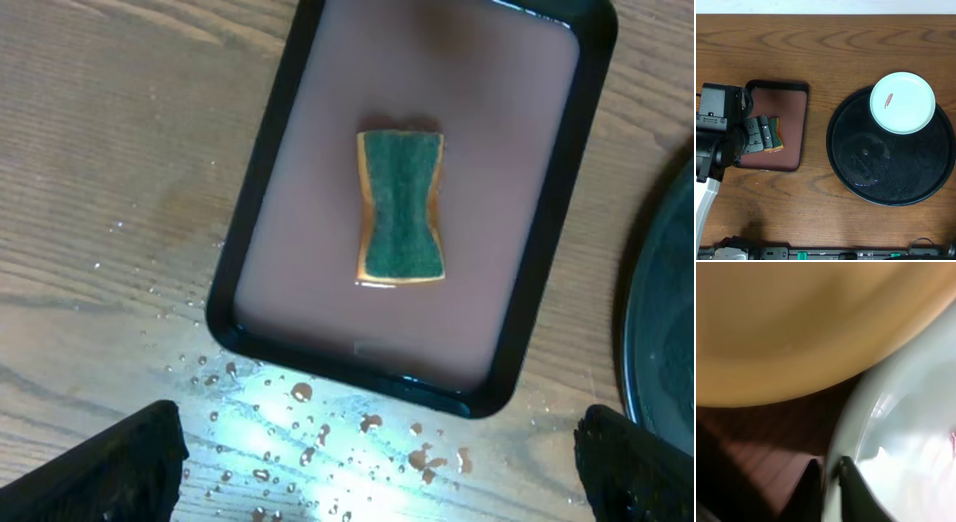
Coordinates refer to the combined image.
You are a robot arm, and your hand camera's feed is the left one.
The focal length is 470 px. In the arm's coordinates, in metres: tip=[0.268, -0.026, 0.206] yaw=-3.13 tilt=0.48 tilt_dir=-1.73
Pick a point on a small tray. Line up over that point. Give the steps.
Small tray: pixel (494, 191)
Spot straight below the gripper: (349, 318)
Offset right in the image ≈ 0.095 m
Offset up in the image ≈ 0.086 m
Image right, in the arm's axes = (cos(yaw), sin(yaw)) = (cos(-3.13), sin(-3.13)) = (-1.000, -0.012)
Image up, in the arm's axes = (-sin(yaw), cos(yaw)) = (0.012, -1.000)
Move = offset right × image right + offset up × image up = 0.095 × (-1.000, -0.012) + 0.086 × (0.012, -1.000) = (-0.094, -0.087) m
Goal = tip + move = (0.268, -0.026) + (-0.094, -0.087) = (0.174, -0.113) m
Distance to move = √((-0.094)² + (-0.087)²) = 0.128 m
Lined up before the move (within 0.02 m)? 0.128 ≥ 0.02, so no
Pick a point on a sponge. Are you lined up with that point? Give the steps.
Sponge: pixel (403, 206)
Spot straight below the gripper: (349, 318)
Offset right in the image ≈ 0.031 m
Offset up in the image ≈ 0.071 m
Image right, in the arm's axes = (cos(yaw), sin(yaw)) = (cos(-3.13), sin(-3.13)) = (-1.000, -0.012)
Image up, in the arm's axes = (-sin(yaw), cos(yaw)) = (0.012, -1.000)
Move = offset right × image right + offset up × image up = 0.031 × (-1.000, -0.012) + 0.071 × (0.012, -1.000) = (-0.030, -0.071) m
Goal = tip + move = (0.268, -0.026) + (-0.030, -0.071) = (0.238, -0.097) m
Distance to move = √((-0.030)² + (-0.071)²) = 0.077 m
Lined up (within 0.02 m)? 0.077 ≥ 0.02, so no
